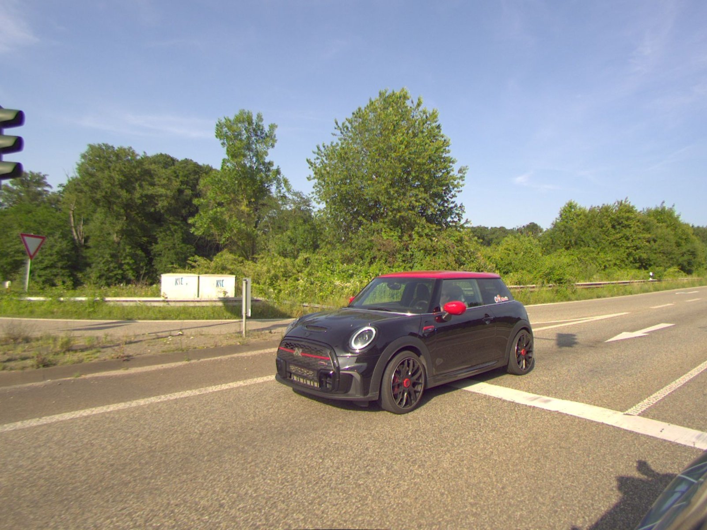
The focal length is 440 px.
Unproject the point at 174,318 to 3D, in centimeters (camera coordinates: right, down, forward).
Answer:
(-621, 178, 1501)

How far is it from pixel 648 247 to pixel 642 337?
41301 mm

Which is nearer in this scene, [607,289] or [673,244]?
[607,289]

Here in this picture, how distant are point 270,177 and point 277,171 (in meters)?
1.11

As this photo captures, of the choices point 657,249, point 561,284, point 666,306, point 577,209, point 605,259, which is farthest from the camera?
point 577,209

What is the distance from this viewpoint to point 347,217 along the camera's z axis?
991 inches

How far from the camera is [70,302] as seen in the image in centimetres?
1539

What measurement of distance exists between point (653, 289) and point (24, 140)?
35048 mm

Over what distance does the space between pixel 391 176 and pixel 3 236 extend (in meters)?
83.3

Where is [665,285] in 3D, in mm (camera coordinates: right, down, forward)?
(22983, 1477, 33099)

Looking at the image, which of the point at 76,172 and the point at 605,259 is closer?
the point at 605,259

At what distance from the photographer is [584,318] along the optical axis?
13924mm

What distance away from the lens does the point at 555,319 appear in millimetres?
13842

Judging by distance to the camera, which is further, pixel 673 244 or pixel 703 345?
pixel 673 244

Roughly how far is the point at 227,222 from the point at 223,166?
309cm

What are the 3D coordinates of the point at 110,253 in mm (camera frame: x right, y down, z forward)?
(-44234, -1986, 78534)

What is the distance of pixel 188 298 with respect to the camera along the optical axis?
55.1ft

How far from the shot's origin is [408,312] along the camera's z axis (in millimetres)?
5191

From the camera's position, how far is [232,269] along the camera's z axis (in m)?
20.6

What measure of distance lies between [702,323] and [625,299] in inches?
419

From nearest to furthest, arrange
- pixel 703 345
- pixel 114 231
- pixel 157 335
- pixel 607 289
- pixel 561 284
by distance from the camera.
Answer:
1. pixel 703 345
2. pixel 157 335
3. pixel 561 284
4. pixel 607 289
5. pixel 114 231

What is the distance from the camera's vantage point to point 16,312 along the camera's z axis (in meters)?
15.7

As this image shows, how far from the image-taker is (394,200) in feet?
70.0
